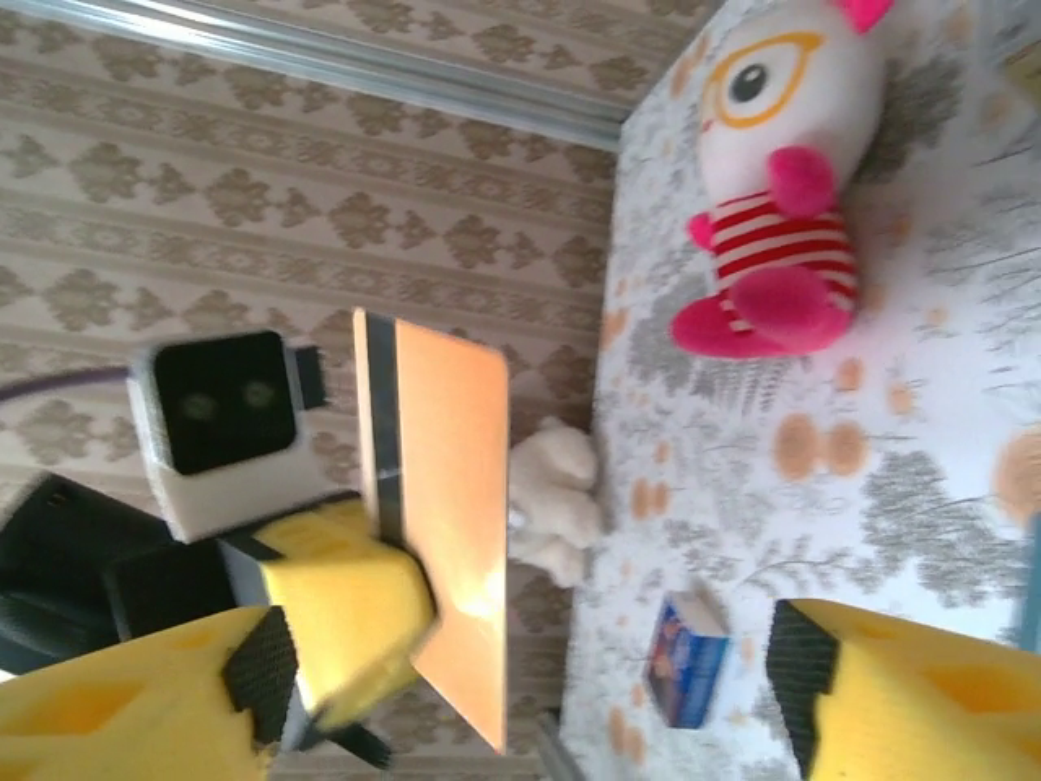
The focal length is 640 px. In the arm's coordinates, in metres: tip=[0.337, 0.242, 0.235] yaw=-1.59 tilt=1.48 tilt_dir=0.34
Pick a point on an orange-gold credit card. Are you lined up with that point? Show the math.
Orange-gold credit card: pixel (431, 389)
Spot straight below the gripper: right of the picture
Error right in the picture: about -0.001 m
Error up in the picture: about 0.046 m
Picture right, in the arm's axes = (cos(yaw), sin(yaw)) = (cos(-1.59), sin(-1.59)) = (-0.019, -1.000)
Picture up, in the arm's axes = (-sin(yaw), cos(yaw)) = (1.000, -0.019)
Move = error right * picture right + error up * picture up = -0.001 * (-0.019, -1.000) + 0.046 * (1.000, -0.019) = (0.046, 0.000) m
Goal = tip + move = (0.337, 0.242) + (0.046, 0.000) = (0.383, 0.242) m
Length of the move = sqrt(0.046^2 + 0.000^2) = 0.046 m
Lined up (within 0.02 m)? 0.046 >= 0.02, so no
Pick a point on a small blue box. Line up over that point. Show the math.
Small blue box: pixel (688, 650)
Spot straight below the gripper: right of the picture
Error right in the picture: about -0.286 m
Error up in the picture: about 0.123 m
Picture right, in the arm's axes = (cos(yaw), sin(yaw)) = (cos(-1.59), sin(-1.59)) = (-0.019, -1.000)
Picture up, in the arm's axes = (-sin(yaw), cos(yaw)) = (1.000, -0.019)
Move = error right * picture right + error up * picture up = -0.286 * (-0.019, -1.000) + 0.123 * (1.000, -0.019) = (0.128, 0.284) m
Goal = tip + move = (0.337, 0.242) + (0.128, 0.284) = (0.465, 0.526) m
Length of the move = sqrt(0.128^2 + 0.284^2) = 0.312 m
Lined up to begin with (within 0.02 m)? 0.312 >= 0.02, so no
